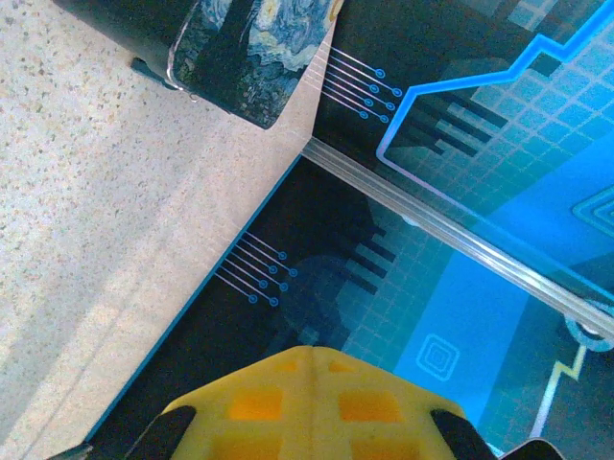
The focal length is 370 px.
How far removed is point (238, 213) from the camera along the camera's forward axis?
659 mm

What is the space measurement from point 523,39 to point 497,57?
0.04m

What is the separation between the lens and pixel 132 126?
279 millimetres

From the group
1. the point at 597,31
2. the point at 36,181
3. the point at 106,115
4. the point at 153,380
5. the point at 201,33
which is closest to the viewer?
the point at 201,33

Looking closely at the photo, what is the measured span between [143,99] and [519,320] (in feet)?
2.76

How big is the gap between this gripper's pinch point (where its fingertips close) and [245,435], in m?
0.04

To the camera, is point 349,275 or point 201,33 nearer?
point 201,33

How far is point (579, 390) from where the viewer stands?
0.77 meters

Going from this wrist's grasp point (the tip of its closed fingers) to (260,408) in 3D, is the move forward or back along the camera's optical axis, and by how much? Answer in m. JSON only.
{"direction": "back", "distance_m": 0.021}

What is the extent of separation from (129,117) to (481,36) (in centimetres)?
44.8

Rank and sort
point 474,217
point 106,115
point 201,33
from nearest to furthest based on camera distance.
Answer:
point 201,33
point 106,115
point 474,217

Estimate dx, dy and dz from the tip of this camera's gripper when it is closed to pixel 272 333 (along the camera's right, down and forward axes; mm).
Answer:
(-69, 175, 653)

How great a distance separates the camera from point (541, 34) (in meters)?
0.44

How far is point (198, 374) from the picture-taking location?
2.312ft

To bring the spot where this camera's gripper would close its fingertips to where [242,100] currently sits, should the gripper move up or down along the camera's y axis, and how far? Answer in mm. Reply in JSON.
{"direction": "up", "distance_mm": 118}

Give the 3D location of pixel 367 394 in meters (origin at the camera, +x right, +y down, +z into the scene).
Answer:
(0.011, 0.031, 0.070)

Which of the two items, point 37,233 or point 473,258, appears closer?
point 37,233

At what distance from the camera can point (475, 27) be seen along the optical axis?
476 mm

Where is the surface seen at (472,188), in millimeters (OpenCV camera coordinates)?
(321, -80, 721)

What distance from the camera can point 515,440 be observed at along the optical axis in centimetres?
72.4

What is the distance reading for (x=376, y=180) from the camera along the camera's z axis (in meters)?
0.85

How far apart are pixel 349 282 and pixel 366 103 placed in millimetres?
365

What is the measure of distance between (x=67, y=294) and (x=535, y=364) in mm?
857

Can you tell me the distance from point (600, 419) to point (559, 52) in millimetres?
729

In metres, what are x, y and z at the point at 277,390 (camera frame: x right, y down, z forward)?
(-0.005, 0.030, 0.070)

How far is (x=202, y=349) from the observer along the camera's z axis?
720mm

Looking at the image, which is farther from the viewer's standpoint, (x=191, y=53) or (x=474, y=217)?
(x=474, y=217)
